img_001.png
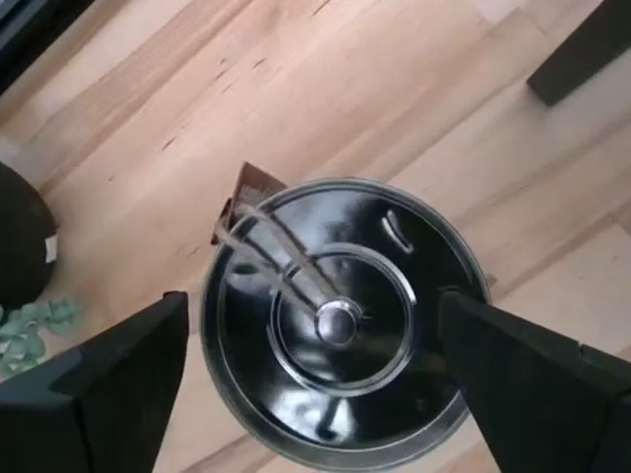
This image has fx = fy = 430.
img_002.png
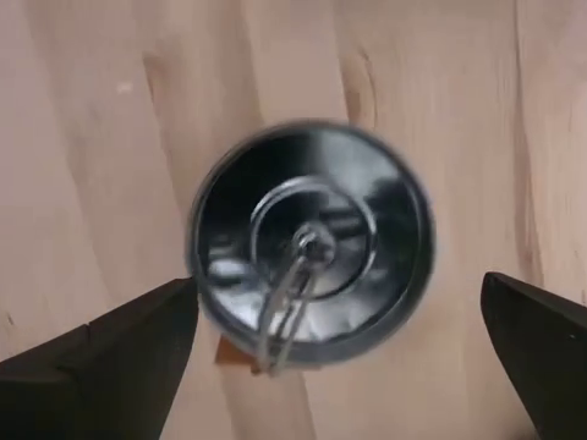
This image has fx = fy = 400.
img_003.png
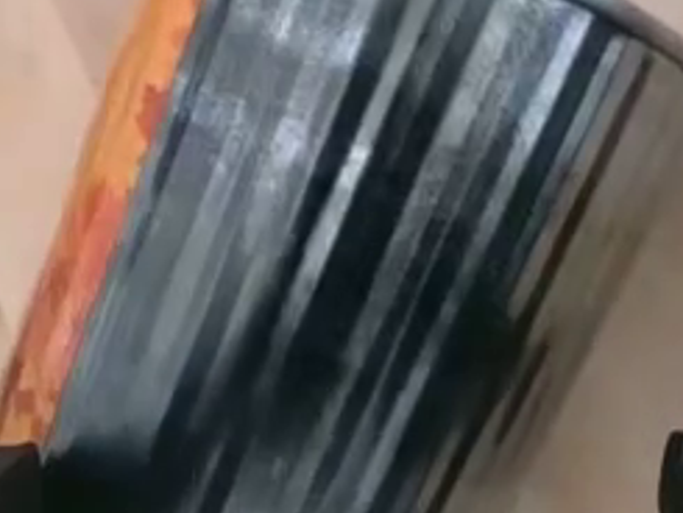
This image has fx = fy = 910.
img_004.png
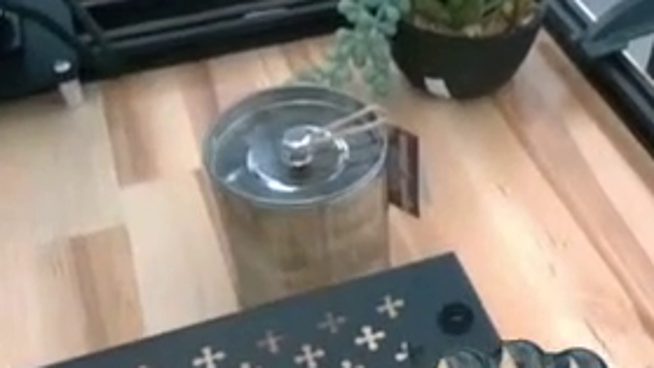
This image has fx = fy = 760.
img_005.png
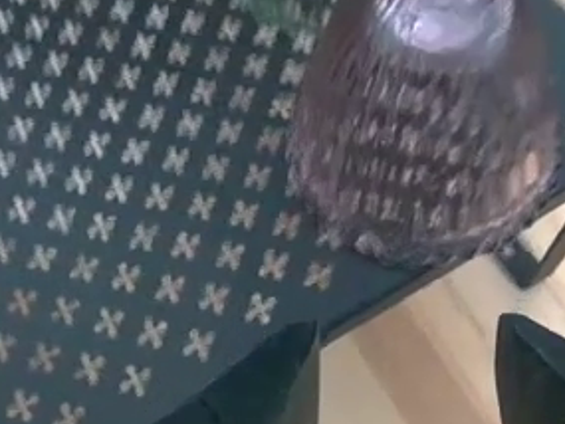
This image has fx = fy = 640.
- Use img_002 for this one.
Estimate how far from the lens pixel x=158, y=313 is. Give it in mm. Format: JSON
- {"answer_mm": 82}
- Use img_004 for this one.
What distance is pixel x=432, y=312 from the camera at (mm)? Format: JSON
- {"answer_mm": 200}
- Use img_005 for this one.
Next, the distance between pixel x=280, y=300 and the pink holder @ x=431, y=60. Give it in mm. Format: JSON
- {"answer_mm": 65}
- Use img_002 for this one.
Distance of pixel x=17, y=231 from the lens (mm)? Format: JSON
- {"answer_mm": 200}
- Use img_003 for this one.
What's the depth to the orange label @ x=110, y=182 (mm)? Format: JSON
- {"answer_mm": 104}
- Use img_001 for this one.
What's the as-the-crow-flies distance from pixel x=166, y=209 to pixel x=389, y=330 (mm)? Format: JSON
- {"answer_mm": 145}
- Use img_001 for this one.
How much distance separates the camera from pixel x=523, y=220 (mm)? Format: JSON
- {"answer_mm": 190}
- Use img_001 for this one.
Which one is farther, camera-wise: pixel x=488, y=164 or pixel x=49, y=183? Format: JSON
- {"answer": "pixel x=49, y=183"}
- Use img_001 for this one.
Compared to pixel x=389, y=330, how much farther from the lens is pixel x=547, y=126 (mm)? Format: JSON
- {"answer_mm": 79}
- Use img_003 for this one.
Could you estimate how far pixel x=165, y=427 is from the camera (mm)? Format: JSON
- {"answer_mm": 99}
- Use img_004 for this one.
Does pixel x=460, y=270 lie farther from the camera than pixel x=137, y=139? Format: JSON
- {"answer": false}
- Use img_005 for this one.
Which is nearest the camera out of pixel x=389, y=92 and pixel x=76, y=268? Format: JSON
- {"answer": "pixel x=389, y=92"}
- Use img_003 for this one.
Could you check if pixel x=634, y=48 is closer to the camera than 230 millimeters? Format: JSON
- {"answer": true}
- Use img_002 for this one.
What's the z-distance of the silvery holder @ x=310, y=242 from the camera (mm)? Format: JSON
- {"answer_mm": 125}
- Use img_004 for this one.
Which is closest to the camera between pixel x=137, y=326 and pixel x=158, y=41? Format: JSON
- {"answer": "pixel x=137, y=326"}
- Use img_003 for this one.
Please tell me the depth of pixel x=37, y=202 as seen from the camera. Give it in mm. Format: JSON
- {"answer_mm": 197}
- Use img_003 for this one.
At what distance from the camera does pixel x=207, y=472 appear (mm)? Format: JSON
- {"answer_mm": 98}
